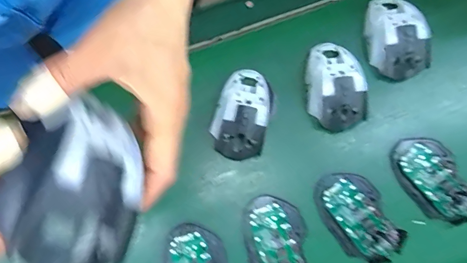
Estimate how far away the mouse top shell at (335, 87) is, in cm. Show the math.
Edge pixels: (334, 43), (334, 132)
Actual size ~ 11.2 cm
Size in the image = 132 - 43 = 89 px
Focal length ~ 370 px
Depth = focal length * actual size / size in the image = 370 * 11.2 / 89 = 46.6 cm
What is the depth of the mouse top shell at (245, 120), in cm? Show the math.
Edge pixels: (254, 70), (230, 159)
Actual size ~ 11.7 cm
Size in the image = sqrt((254 - 230)**2 + (159 - 70)**2) = 92 px
Depth = focal length * actual size / size in the image = 370 * 11.7 / 92 = 47.1 cm
